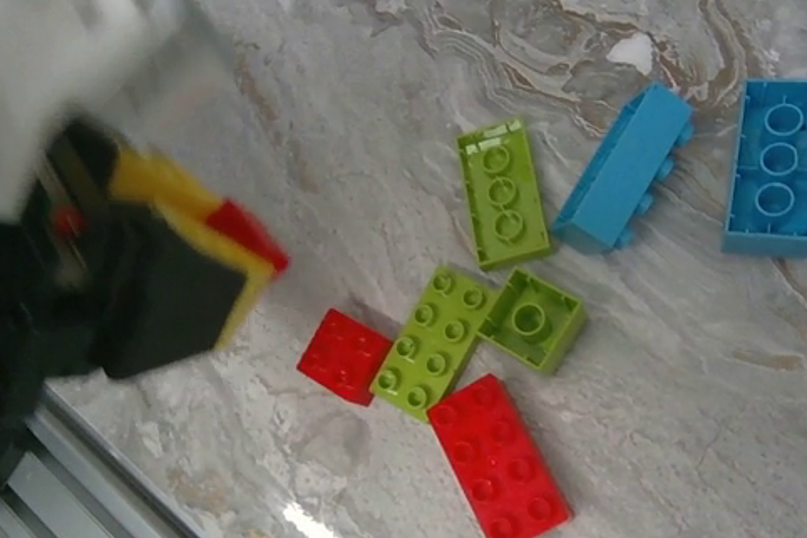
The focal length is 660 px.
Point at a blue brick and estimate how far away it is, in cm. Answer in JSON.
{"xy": [786, 119], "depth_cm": 24.4}
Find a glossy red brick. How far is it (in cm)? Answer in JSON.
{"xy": [518, 501], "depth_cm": 24.7}
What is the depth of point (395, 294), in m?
0.302
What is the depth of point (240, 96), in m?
0.359
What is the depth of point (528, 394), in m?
0.272
